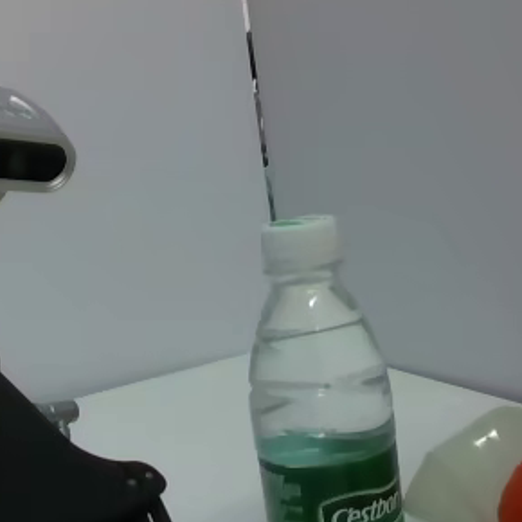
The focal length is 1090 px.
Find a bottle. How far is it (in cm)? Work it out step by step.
Pixel: (328, 459)
Edges: (253, 439), (393, 422)
Size in pixels = sqrt((393 - 253)**2 + (439 - 422)**2) = 141 px
True size ~ 5.8 cm
Distance = focal length * true size / size in pixels = 1090 * 5.8 / 141 = 44.8 cm
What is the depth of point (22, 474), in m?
0.369
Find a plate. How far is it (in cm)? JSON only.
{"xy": [474, 477], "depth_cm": 51.3}
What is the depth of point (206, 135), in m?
0.938
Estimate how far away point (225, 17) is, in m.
0.926
